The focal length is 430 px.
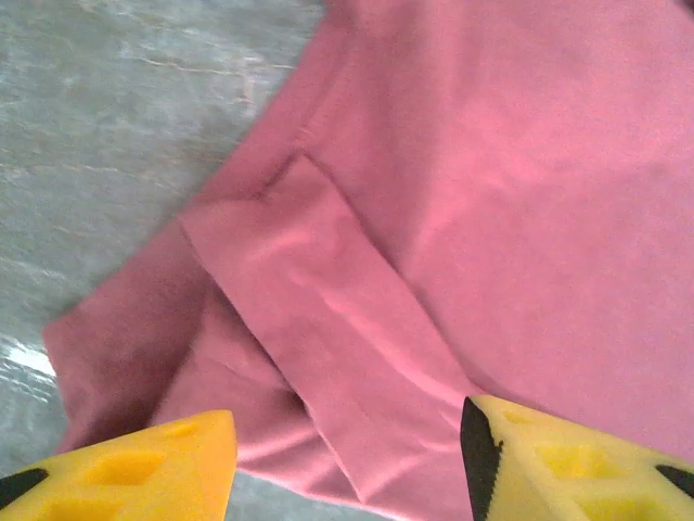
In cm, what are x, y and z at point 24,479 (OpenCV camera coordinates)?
(-4.6, 3.2, 6.2)

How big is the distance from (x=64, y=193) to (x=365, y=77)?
12.8 centimetres

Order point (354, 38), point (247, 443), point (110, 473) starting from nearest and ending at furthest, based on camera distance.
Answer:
point (110, 473)
point (354, 38)
point (247, 443)

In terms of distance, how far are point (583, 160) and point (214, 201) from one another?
184 millimetres

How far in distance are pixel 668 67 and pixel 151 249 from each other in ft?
0.88

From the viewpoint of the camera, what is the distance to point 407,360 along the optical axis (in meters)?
0.22

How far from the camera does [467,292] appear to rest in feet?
0.72

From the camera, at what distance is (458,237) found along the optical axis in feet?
0.69

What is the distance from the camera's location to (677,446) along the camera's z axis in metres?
0.30

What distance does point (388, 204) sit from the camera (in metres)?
0.20

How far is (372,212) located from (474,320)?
0.273 ft

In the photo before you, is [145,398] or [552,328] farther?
[552,328]

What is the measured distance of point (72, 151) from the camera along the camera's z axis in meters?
0.16

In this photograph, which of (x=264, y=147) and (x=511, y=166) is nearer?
(x=264, y=147)

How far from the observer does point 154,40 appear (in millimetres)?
156

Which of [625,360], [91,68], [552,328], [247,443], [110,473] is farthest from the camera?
[625,360]

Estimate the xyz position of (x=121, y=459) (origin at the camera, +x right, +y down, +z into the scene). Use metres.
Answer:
(-0.036, 0.032, 0.069)

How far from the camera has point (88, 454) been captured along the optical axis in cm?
6.9

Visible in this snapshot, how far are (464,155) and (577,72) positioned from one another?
0.231 ft

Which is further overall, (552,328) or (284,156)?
(552,328)

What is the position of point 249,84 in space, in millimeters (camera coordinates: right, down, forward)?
(-36, -70, 168)

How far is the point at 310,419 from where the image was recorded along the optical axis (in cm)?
21.0

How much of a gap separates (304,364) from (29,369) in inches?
4.48
